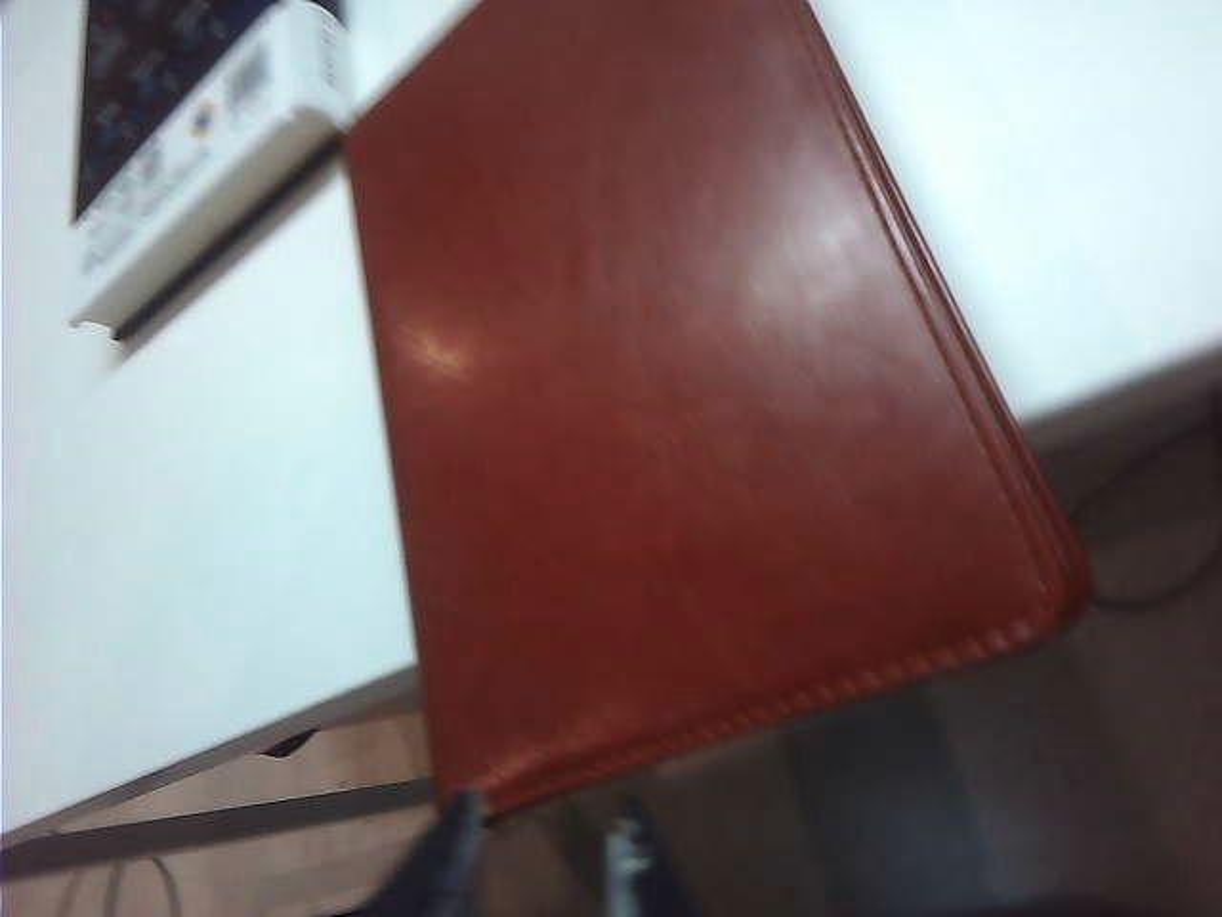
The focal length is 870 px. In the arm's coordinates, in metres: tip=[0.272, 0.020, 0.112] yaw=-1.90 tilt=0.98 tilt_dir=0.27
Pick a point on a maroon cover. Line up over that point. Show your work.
Maroon cover: pixel (722, 491)
Where the gripper would land: (840, 743)
Gap right in the picture ~ -0.022 m
Gap up in the picture ~ 0.045 m
Picture right, in the arm's axes = (cos(yaw), sin(yaw)) = (cos(-1.90), sin(-1.90)) = (-0.323, -0.946)
Picture up, in the arm's axes = (-sin(yaw), cos(yaw)) = (0.946, -0.323)
Move = gap right * picture right + gap up * picture up = -0.022 * (-0.323, -0.946) + 0.045 * (0.946, -0.323) = (0.050, 0.006) m
Target = tip + move = (0.272, 0.020) + (0.050, 0.006) = (0.322, 0.026) m
Length of the move = sqrt(0.050**2 + 0.006**2) = 0.050 m
Lined up to begin with (within 0.02 m)? 0.050 >= 0.02, so no
